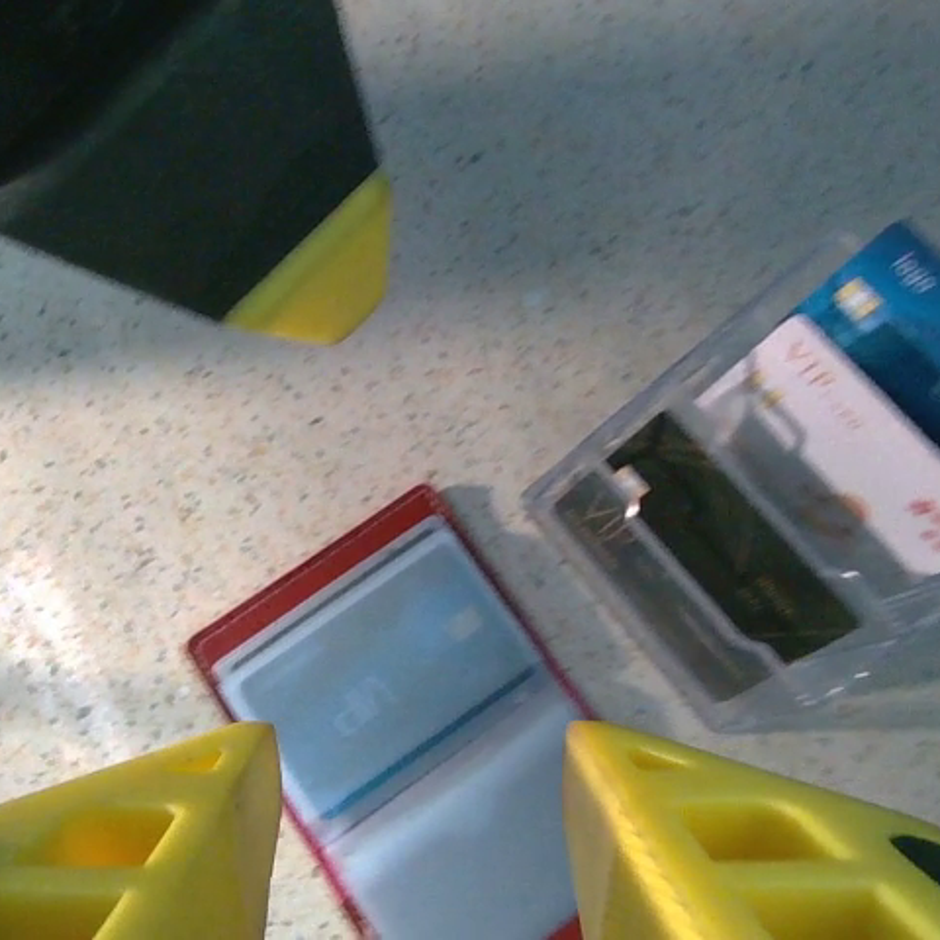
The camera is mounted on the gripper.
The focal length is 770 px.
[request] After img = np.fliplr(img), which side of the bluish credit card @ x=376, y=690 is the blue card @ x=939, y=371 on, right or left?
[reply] left
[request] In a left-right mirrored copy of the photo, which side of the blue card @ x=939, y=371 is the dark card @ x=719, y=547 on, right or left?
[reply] right
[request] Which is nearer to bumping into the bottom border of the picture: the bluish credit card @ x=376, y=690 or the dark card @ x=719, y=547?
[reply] the bluish credit card
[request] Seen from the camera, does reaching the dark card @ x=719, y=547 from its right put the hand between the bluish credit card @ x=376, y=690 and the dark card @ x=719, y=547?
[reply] no
